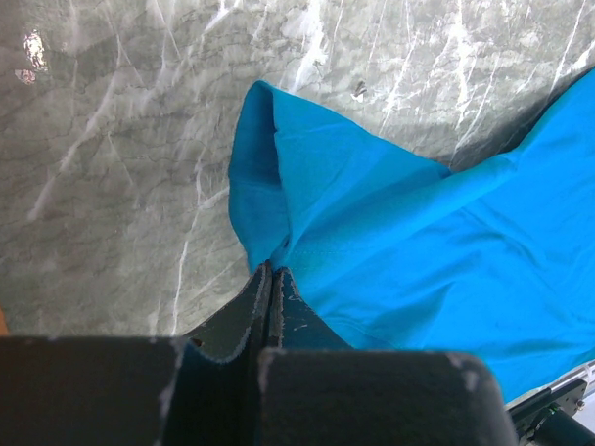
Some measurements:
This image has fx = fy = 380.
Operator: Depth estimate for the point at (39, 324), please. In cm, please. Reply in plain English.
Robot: It's about 20.2 centimeters away.
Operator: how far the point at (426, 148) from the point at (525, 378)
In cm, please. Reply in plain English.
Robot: Just about 38.1 centimeters.
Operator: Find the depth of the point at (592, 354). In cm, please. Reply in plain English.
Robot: Approximately 54.7 centimeters.
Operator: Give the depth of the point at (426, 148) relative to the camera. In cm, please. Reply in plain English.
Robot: 28.7 centimeters.
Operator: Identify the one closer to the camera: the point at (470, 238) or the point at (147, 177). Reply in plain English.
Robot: Pretty sure it's the point at (147, 177).
